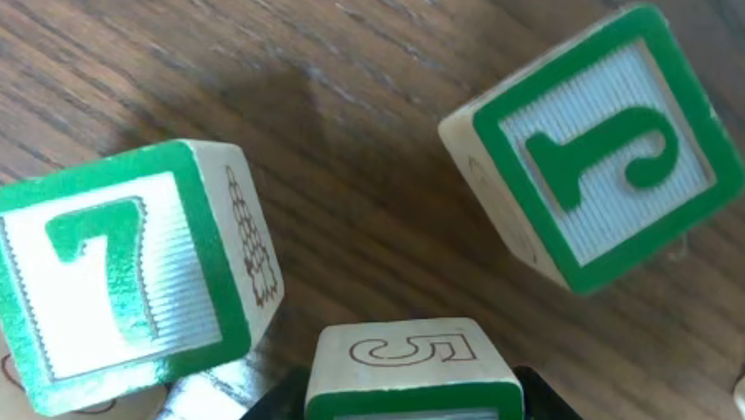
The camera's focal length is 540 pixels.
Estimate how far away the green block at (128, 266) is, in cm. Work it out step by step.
True size: about 2.9 cm
Edge pixels: (97, 163), (164, 381)
Size in pixels = sqrt((164 - 97)^2 + (381 - 163)^2) = 228 px
Depth = focal length * true size / size in pixels = 540 * 2.9 / 228 = 6.9 cm
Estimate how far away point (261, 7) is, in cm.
9.5
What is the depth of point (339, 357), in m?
0.086
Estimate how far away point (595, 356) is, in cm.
10.6
